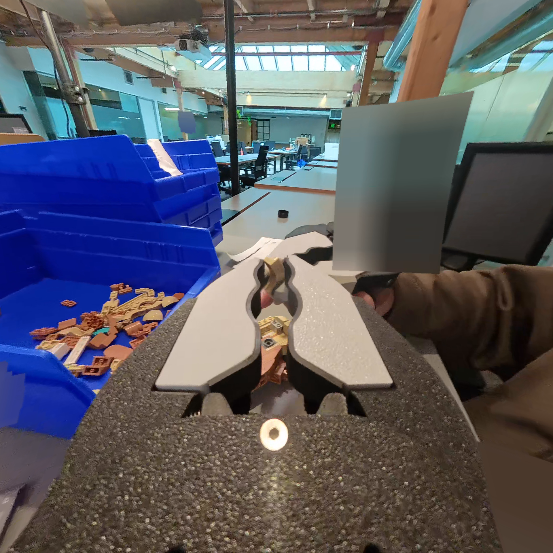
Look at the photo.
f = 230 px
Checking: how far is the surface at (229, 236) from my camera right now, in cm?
Roughly 63.4 cm.
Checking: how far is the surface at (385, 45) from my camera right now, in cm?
Roughly 481.6 cm.
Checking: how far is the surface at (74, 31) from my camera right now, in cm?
Roughly 480.3 cm.
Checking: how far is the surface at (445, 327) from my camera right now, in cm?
Roughly 30.1 cm.
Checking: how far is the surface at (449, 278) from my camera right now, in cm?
Roughly 31.2 cm.
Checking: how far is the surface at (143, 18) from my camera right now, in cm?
Roughly 56.2 cm.
